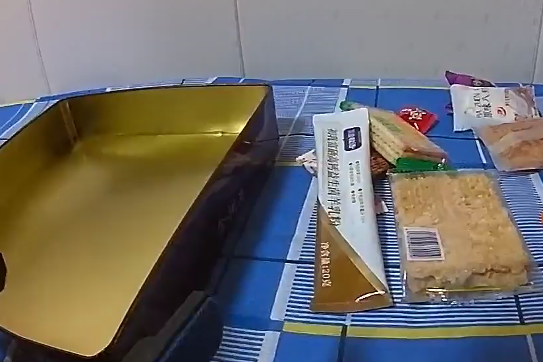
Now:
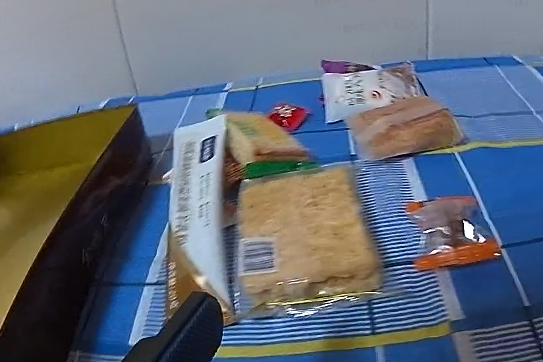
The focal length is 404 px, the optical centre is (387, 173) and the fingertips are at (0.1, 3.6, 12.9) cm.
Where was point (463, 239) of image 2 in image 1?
out of view
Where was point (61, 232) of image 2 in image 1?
[202, 200]
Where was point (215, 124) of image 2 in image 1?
[356, 116]
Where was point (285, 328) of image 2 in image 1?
[441, 313]
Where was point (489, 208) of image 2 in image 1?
out of view
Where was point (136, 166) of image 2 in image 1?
[258, 146]
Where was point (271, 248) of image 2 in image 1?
[435, 238]
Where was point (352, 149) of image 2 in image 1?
[482, 158]
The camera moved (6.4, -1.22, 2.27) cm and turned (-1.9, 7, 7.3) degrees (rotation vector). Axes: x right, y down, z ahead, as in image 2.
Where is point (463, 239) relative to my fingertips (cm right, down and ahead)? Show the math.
Match in image 1: out of view, so can't triangulate
Depth: about 21.3 cm
Right of the camera = (x - centre x) * depth / focal length = (463 - 387) * 21.3 / 404 = 4.0 cm
Down from the camera = (y - centre y) * depth / focal length = (239 - 173) * 21.3 / 404 = 3.5 cm
From the fingertips = (right, down, depth) - fingertips = (4.0, 3.5, 21.3) - (0.1, 3.6, 12.9) = (3.9, -0.1, 8.4) cm
Between the fingers? no
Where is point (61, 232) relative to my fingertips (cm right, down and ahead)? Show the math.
Match in image 1: (202, 200)
Lens distortion: too large to triangulate
Depth: about 17.6 cm
Right of the camera: about -18.9 cm
Down from the camera: about 3.4 cm
From the fingertips = (right, down, depth) - fingertips = (-18.9, 3.4, 17.6) - (0.1, 3.6, 12.9) = (-19.0, -0.2, 4.7) cm
Between the fingers? no
